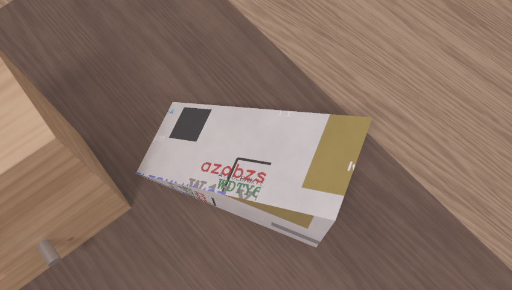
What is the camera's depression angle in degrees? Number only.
70
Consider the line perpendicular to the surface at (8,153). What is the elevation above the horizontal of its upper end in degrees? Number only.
90
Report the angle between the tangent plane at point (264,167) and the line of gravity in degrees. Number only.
57
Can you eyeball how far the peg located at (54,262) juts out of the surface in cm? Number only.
1.6
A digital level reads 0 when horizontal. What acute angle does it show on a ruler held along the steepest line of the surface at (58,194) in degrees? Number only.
90
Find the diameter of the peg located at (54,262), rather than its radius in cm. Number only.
0.9
